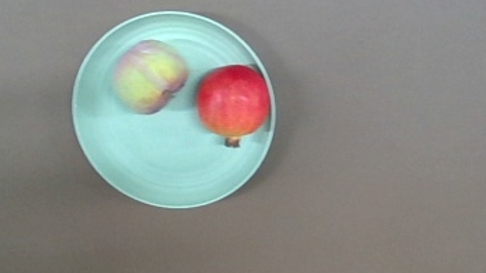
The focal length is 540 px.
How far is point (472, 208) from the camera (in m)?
0.634
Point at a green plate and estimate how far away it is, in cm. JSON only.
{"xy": [159, 157], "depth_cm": 62.7}
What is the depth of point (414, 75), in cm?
59.7
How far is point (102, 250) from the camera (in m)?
0.666
